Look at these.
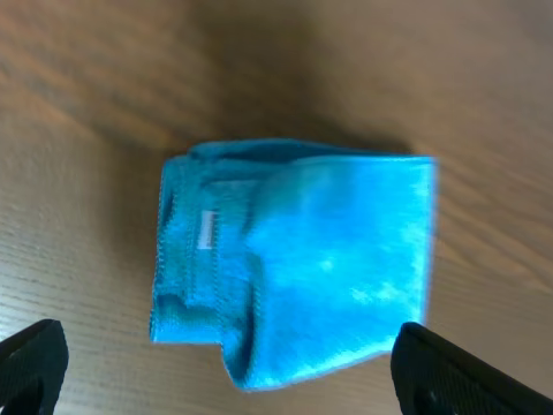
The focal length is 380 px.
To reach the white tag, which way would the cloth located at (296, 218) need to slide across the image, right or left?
left
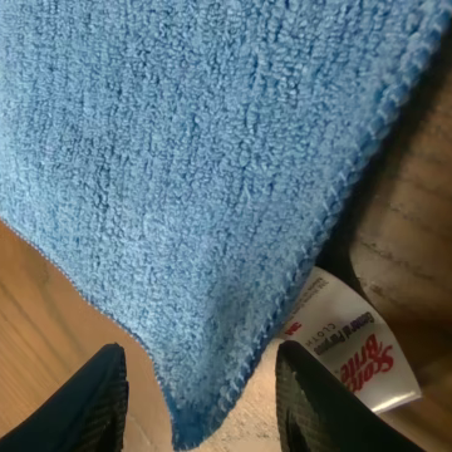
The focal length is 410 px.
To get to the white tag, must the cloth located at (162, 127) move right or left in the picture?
right
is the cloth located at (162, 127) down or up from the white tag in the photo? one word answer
up
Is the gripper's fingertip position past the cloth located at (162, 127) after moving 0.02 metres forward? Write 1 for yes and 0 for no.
0
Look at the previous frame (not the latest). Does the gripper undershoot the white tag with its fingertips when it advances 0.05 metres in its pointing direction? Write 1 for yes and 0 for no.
1
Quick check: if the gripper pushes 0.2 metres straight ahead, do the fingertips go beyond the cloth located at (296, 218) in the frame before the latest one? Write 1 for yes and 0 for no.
1
